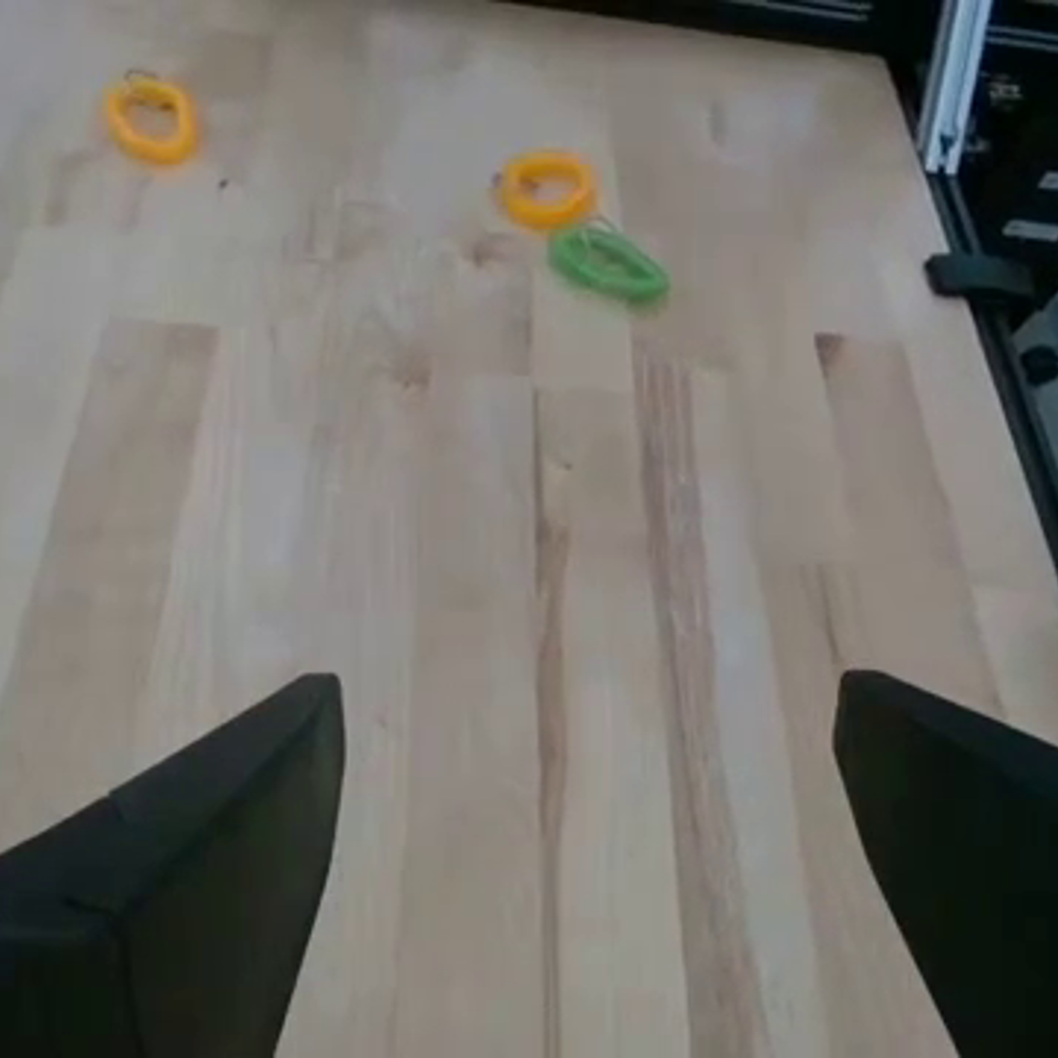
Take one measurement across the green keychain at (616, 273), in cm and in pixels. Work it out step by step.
Actual size ≈ 6.0 cm
Opposite edges: (559, 230), (653, 301)
Apparent size = √((653 - 559)² + (301 - 230)²) = 118 px
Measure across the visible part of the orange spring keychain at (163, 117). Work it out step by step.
Actual size ≈ 4.3 cm
Opposite edges: (107, 117), (195, 117)
Apparent size = 195 - 107 = 88 px
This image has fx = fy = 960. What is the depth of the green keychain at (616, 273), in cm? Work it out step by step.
Depth = focal length × actual size / apparent size = 960 × 6.0 / 118 = 48.8 cm
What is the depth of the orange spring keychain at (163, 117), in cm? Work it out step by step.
Depth = focal length × actual size / apparent size = 960 × 4.3 / 88 = 46.9 cm
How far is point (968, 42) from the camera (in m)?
0.534
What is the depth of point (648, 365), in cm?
43.8
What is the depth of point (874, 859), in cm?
9.7
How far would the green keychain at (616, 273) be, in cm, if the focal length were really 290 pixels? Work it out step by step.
Depth = focal length × actual size / apparent size = 290 × 6.0 / 118 = 14.7 cm
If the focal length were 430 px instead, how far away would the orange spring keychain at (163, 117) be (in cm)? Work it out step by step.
Depth = focal length × actual size / apparent size = 430 × 4.3 / 88 = 21.0 cm
